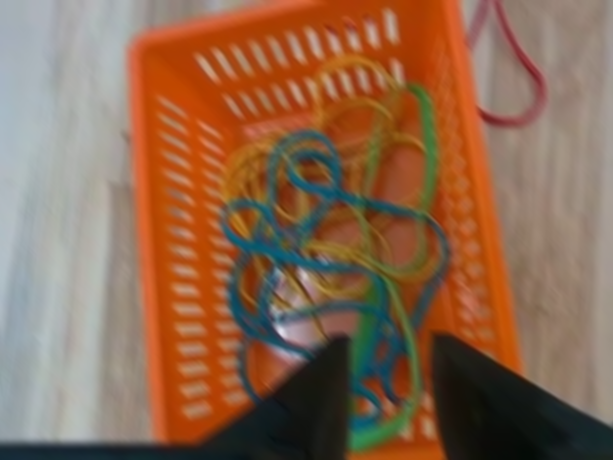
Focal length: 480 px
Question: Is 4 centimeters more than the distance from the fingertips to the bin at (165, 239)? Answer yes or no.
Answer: No

